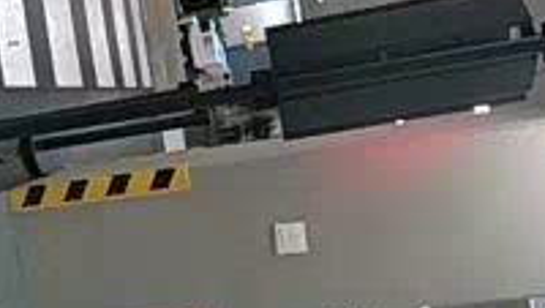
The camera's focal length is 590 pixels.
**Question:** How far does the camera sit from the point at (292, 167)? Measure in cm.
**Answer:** 246.2 cm

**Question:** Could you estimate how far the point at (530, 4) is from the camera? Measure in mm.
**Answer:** 3580 mm

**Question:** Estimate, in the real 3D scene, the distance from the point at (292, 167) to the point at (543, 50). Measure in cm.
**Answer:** 105.3 cm

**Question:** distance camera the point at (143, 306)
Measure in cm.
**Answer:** 249.1 cm

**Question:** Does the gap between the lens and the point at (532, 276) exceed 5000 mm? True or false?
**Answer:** False

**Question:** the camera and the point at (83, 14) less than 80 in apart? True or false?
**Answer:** False

